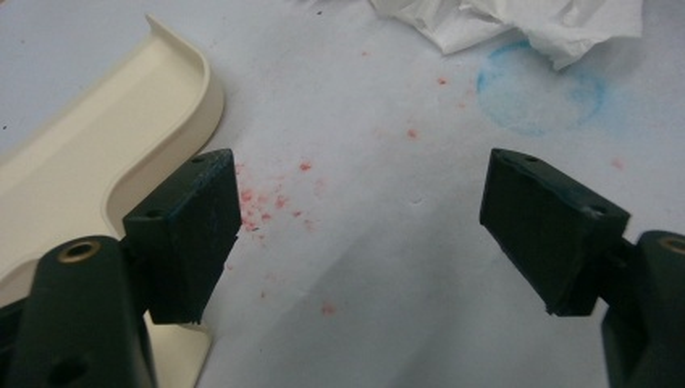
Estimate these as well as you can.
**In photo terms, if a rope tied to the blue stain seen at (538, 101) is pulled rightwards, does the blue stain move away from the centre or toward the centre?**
Away from the centre

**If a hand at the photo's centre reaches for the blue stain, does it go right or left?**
Right

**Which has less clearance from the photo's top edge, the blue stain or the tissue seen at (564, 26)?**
The tissue

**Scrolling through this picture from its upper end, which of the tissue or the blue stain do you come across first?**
The tissue

